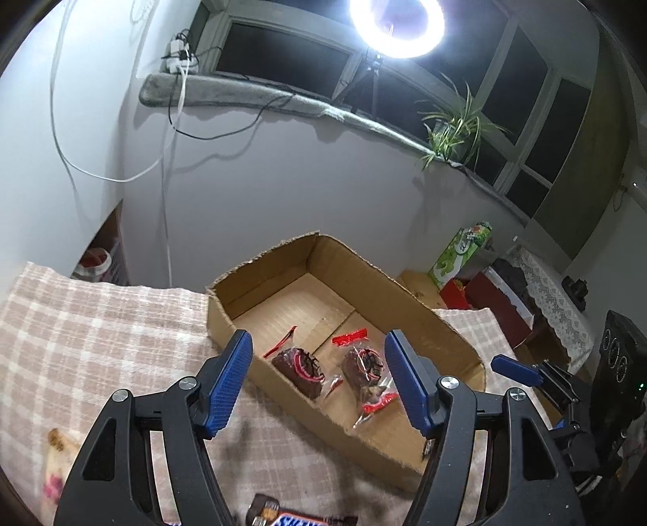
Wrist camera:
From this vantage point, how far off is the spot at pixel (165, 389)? About 160 millimetres.
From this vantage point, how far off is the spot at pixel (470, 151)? About 583 millimetres.
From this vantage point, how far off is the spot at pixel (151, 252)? About 623 millimetres.
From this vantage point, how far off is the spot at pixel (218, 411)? About 68 millimetres.
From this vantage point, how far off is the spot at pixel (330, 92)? About 1092 millimetres.
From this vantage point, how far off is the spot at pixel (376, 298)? About 291 millimetres.
